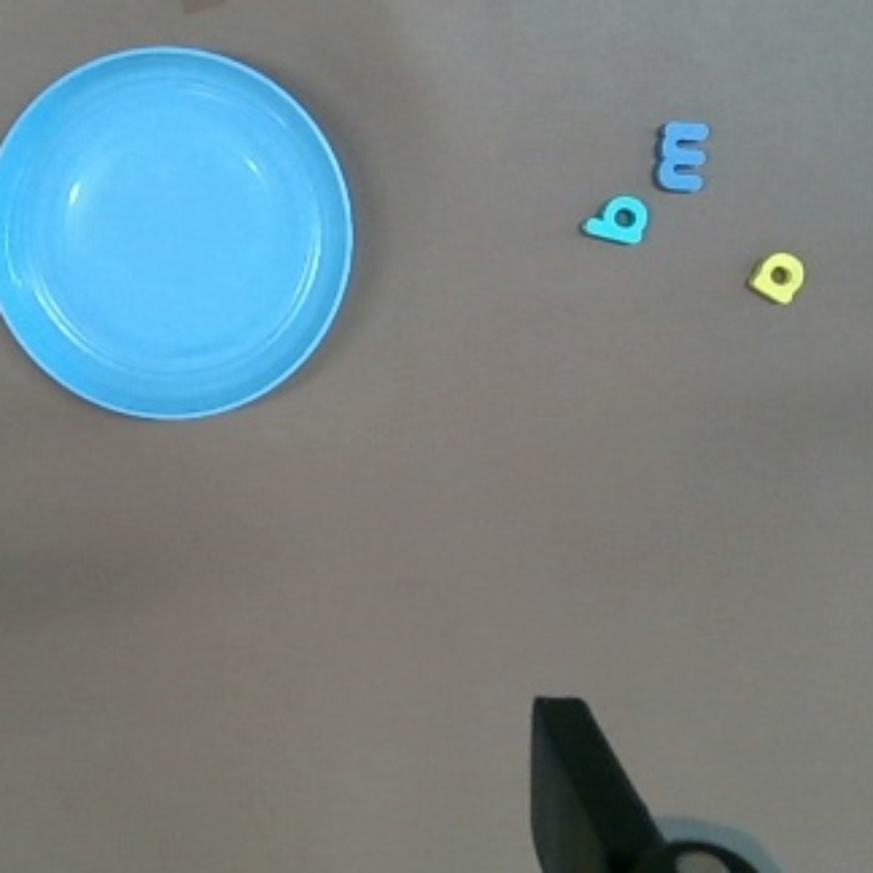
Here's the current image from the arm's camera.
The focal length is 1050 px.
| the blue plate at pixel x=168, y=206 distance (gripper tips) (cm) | 43 |
